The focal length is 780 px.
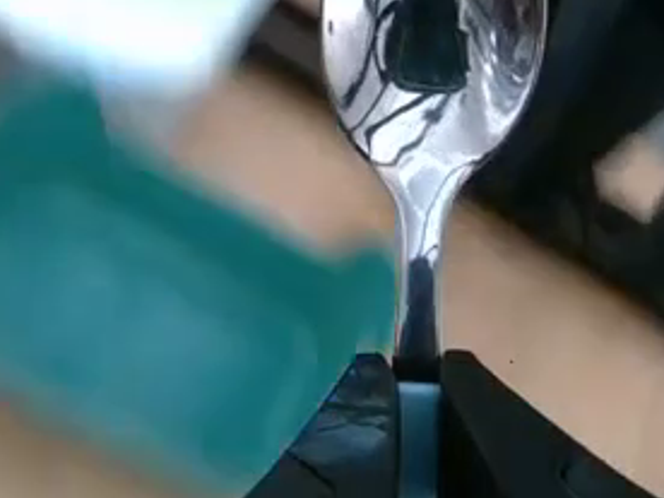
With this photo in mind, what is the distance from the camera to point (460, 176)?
0.102 meters

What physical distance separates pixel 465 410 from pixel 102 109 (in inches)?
12.83

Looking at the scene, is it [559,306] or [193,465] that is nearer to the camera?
[193,465]

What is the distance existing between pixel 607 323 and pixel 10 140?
0.387 metres

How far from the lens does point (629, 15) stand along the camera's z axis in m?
0.150

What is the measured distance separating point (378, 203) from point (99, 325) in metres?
0.200

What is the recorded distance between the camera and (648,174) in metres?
0.634

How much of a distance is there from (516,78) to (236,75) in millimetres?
432

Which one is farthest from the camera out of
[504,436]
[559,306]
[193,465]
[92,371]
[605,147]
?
[559,306]

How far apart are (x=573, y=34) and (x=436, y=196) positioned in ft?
0.228

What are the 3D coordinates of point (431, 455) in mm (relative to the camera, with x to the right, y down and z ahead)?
(11, 24, 90)

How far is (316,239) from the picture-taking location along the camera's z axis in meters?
0.468

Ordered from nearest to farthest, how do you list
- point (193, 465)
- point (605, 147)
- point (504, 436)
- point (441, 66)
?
point (504, 436) → point (441, 66) → point (605, 147) → point (193, 465)

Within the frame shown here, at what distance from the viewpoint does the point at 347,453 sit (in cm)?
7.4

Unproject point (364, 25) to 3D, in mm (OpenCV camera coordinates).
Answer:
(4, -29, 101)

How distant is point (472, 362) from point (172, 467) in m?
0.215

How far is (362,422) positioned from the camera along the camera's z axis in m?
0.081

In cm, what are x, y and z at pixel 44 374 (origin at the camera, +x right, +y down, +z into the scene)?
(-13.3, 5.8, 35.6)

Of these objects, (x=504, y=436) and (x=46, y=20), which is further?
(x=46, y=20)

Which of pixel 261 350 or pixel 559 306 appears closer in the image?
pixel 261 350

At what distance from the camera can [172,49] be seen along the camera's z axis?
398mm

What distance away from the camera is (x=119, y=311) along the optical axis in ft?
1.273

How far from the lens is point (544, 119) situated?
0.478ft
